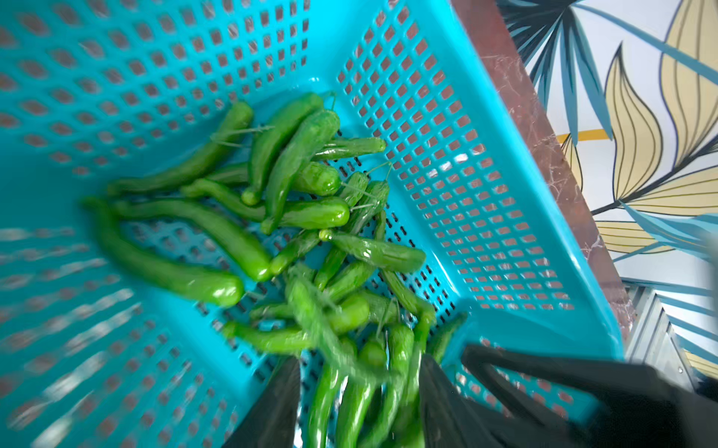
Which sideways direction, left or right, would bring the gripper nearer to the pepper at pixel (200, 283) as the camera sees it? Left
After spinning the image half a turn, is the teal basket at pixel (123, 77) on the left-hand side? No
